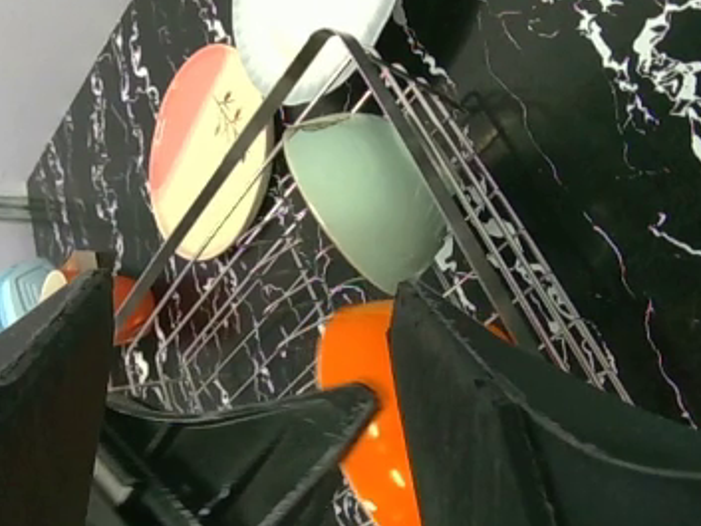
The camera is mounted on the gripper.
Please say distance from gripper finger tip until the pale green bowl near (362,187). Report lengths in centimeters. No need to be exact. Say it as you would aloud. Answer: Twenty-seven centimetres
